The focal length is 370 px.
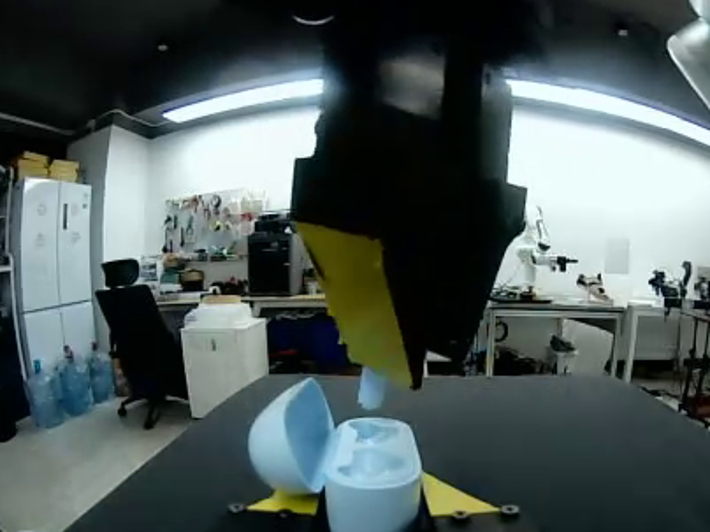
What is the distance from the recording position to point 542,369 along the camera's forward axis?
99.20 inches

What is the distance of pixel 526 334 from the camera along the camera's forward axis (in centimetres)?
278.6

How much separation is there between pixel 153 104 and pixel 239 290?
215.3 cm

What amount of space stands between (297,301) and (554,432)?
2.280 m

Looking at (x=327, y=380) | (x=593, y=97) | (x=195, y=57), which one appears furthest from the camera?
(x=195, y=57)

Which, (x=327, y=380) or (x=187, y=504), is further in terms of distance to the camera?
(x=327, y=380)

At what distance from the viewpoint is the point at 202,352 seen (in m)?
2.051

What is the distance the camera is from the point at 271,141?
3291 millimetres

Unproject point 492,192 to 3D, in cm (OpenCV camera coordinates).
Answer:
(3.1, -1.8, 8.1)

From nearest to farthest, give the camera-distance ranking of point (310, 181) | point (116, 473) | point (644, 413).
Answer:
point (310, 181) < point (644, 413) < point (116, 473)

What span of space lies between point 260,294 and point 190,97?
213.5cm

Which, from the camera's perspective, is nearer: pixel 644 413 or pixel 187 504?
pixel 187 504

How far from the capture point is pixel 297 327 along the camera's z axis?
2.747m

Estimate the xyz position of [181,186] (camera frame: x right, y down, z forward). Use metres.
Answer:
(-1.745, -0.865, 3.439)

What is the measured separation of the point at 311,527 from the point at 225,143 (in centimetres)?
377.2

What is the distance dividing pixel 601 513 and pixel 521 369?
8.467 ft

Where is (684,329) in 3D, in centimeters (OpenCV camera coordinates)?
(317.0, 42.6, 249.7)

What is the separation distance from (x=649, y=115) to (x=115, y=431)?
491.3cm

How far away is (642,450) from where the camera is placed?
283 millimetres

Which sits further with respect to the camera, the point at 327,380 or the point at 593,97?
the point at 593,97

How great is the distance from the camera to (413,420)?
0.430 meters

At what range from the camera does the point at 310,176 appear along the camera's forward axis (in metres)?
0.067

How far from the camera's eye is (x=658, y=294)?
7.410ft
